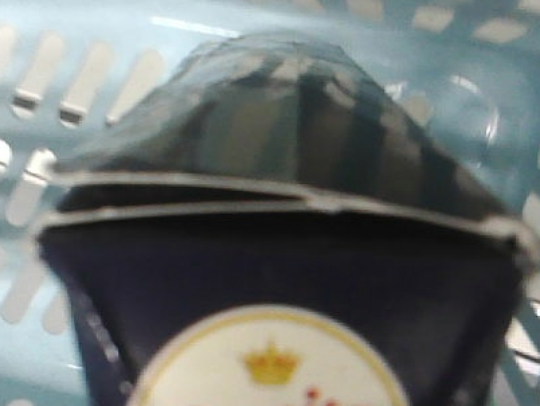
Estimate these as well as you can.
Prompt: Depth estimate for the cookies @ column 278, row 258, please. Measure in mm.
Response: About 61 mm.

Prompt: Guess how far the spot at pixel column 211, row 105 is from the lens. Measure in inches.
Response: I'd say 3.6 in.

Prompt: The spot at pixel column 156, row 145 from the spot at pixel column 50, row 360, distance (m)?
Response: Close to 0.202 m.

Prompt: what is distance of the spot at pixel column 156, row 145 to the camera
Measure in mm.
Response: The camera is 75 mm from the spot at pixel column 156, row 145.

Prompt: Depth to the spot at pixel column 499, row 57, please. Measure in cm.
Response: 20.1 cm from the camera.

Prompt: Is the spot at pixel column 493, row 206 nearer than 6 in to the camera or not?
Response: yes

